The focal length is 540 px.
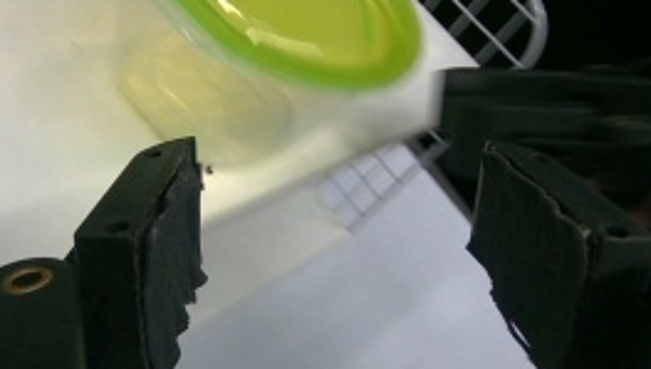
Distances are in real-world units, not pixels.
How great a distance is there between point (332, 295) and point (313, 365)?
0.063 m

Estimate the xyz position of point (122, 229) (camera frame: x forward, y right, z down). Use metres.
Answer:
(0.072, -0.028, 0.006)

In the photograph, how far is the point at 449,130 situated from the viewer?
174mm

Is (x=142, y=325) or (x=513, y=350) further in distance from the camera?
(x=513, y=350)

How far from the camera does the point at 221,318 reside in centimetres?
37.8

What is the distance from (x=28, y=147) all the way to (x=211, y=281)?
0.229 metres

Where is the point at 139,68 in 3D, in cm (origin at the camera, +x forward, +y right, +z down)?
(19.7, -7.0, -4.4)

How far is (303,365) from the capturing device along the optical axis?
392mm

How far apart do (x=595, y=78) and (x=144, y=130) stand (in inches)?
6.47

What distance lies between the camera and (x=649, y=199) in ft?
0.533

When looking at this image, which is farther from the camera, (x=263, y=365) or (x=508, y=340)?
(x=508, y=340)

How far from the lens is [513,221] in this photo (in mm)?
93

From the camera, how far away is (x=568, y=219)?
0.079 meters

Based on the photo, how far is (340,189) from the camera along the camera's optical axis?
1.694 feet

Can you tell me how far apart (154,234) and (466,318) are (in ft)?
1.555

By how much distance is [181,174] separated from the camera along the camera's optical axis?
8.9cm

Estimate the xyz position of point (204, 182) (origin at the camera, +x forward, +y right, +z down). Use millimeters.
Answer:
(182, -42, -1)

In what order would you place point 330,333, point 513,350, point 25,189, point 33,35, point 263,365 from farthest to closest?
point 513,350 → point 330,333 → point 263,365 → point 33,35 → point 25,189

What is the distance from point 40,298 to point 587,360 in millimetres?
74

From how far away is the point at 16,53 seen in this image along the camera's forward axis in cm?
17.6

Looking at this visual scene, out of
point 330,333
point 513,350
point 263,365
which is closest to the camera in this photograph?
point 263,365

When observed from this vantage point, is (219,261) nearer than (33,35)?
No

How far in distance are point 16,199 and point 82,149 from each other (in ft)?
0.093
